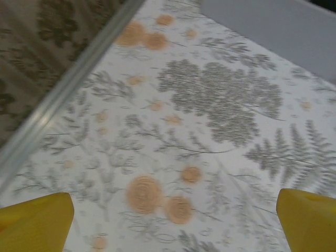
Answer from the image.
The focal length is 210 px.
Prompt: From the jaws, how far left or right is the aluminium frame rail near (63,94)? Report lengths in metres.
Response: Taken left-right from the claw, the aluminium frame rail near (63,94) is located 0.149 metres left.

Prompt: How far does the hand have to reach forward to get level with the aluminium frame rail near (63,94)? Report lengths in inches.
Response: Moving straight along its axis, the tool tip reaches the level of the aluminium frame rail near (63,94) after 7.9 inches.

